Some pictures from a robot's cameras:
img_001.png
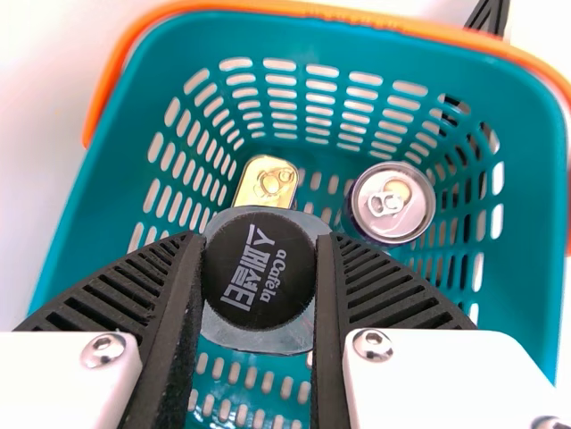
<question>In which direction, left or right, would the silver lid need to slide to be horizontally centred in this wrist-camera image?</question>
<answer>left</answer>
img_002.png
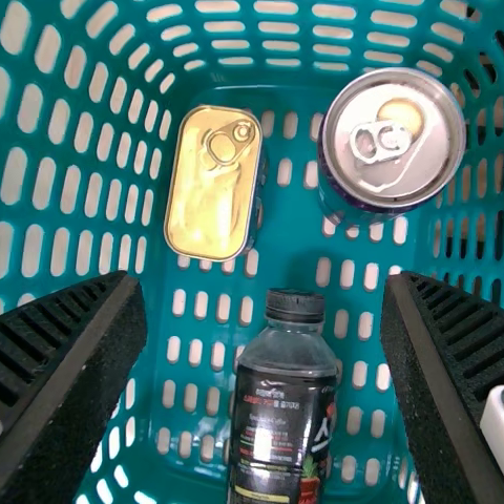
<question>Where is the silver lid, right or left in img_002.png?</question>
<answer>right</answer>
